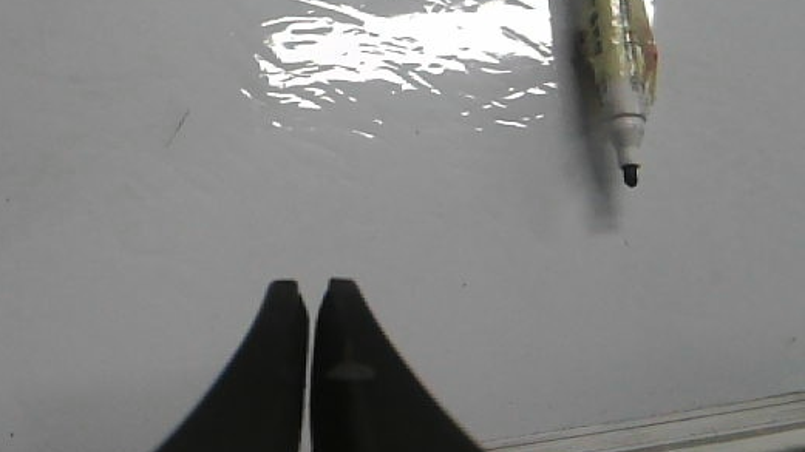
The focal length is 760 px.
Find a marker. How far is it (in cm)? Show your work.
Pixel: (617, 37)
Opposite edges: (582, 44), (649, 25)
Apparent size = sqrt((649 - 582)**2 + (44 - 25)**2) = 70 px
Physical size ~ 2.6 cm
Distance = focal length * physical size / apparent size = 760 * 2.6 / 70 = 28.2 cm
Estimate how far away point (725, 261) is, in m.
0.288
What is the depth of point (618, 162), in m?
0.286
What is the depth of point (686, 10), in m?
0.329
